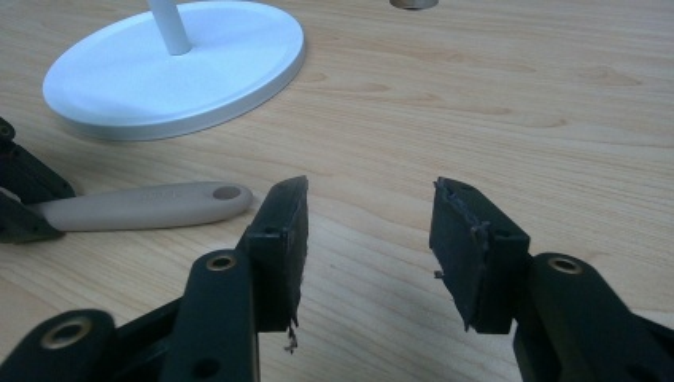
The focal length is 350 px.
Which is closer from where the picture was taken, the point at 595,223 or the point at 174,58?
the point at 595,223

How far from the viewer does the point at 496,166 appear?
0.199 m

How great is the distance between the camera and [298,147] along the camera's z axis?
0.719 feet

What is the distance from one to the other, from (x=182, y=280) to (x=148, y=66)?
0.675 ft

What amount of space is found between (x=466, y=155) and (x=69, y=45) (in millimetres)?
389

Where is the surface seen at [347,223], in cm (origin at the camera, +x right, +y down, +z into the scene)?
(0.6, 1.7, 17.8)

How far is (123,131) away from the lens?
0.751 feet

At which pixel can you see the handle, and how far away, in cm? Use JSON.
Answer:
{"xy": [142, 206], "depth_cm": 17.9}

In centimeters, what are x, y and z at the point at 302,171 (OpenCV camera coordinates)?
(-2.0, -1.2, 20.5)

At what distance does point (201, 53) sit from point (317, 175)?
173 mm

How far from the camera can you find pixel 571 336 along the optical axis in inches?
2.07

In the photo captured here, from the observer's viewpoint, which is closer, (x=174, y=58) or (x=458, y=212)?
(x=458, y=212)

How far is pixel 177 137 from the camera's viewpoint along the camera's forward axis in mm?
233

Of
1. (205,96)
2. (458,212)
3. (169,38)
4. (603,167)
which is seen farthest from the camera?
(169,38)

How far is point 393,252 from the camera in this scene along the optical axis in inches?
6.52

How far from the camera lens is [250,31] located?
313 millimetres

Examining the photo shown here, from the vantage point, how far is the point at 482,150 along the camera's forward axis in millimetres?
208

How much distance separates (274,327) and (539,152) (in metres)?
0.193
